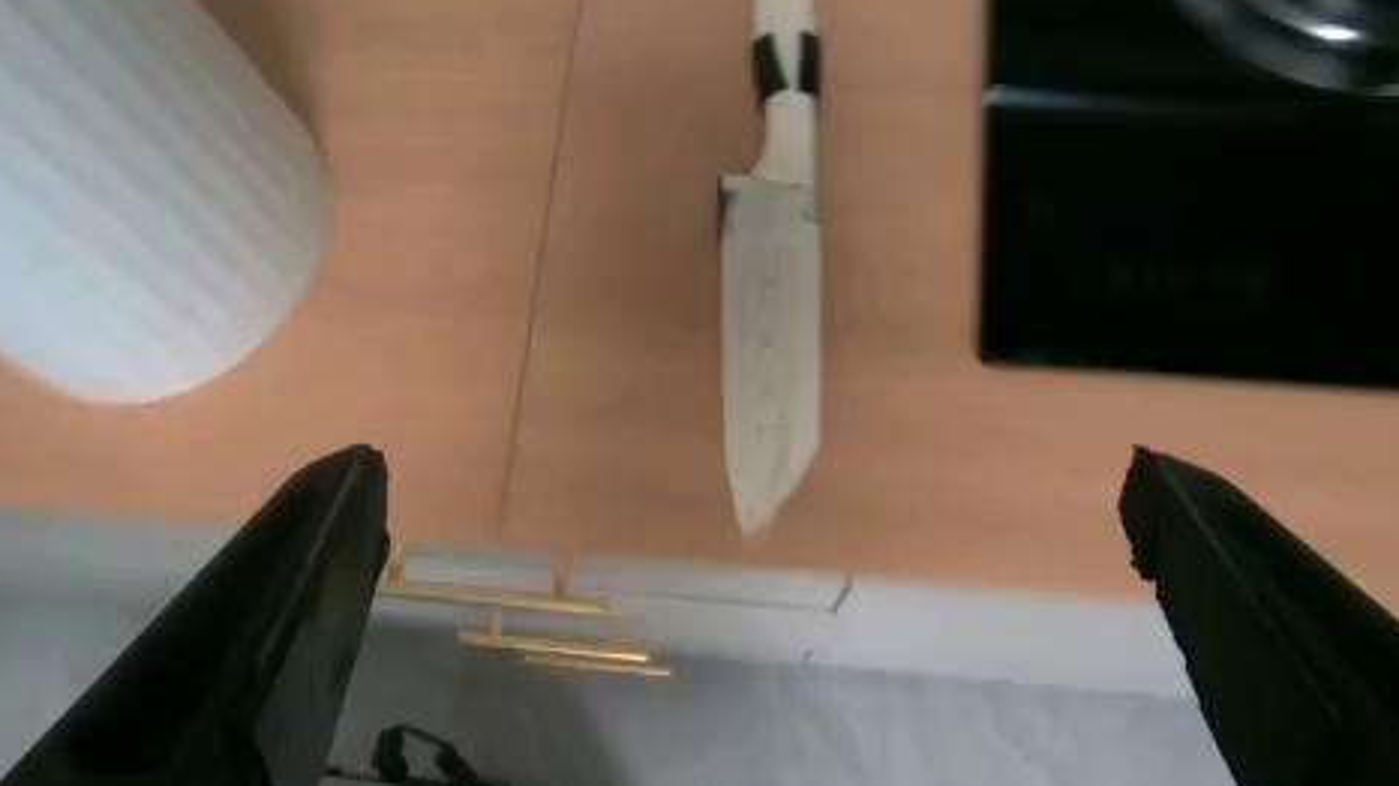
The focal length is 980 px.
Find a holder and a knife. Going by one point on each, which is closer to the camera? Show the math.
Holder: pixel (64, 205), depth: about 32.3 cm
Knife: pixel (767, 325), depth: about 41.5 cm
Compare the depths: 32.3 < 41.5
Answer: holder
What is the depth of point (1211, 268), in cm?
42.2
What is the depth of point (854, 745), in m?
1.11
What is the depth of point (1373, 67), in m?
0.43
